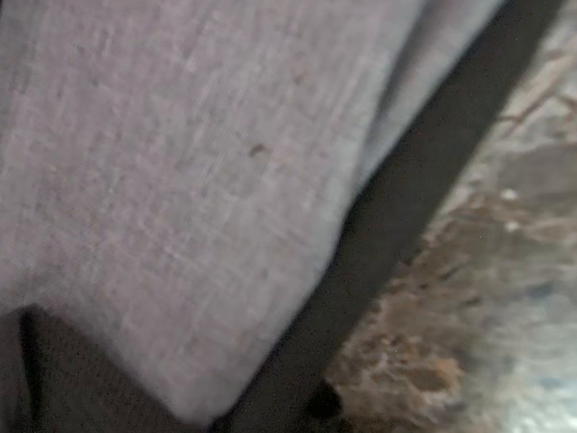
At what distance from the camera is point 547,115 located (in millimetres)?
81

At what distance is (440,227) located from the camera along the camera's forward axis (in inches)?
3.44

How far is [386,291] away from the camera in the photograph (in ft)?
0.303

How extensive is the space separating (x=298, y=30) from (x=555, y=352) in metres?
0.071

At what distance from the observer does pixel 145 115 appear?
0.239ft

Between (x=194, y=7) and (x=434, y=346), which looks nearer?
(x=194, y=7)

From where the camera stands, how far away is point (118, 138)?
75 mm

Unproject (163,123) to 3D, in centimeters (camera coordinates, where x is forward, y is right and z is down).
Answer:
(7.3, -2.3, -1.6)

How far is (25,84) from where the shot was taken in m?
0.076

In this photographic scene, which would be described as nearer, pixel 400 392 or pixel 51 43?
pixel 51 43

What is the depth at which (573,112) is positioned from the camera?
8.0 centimetres

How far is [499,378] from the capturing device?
9.3cm

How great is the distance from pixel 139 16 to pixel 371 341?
7.8 cm

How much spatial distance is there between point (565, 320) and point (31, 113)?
0.108 m

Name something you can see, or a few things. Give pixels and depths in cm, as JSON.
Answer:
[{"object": "grey bag", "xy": [162, 106], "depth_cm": 7.2}]

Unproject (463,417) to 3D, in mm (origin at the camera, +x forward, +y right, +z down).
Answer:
(97, 33, 38)

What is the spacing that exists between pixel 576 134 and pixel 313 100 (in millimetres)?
41

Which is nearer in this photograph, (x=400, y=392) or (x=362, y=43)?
(x=362, y=43)
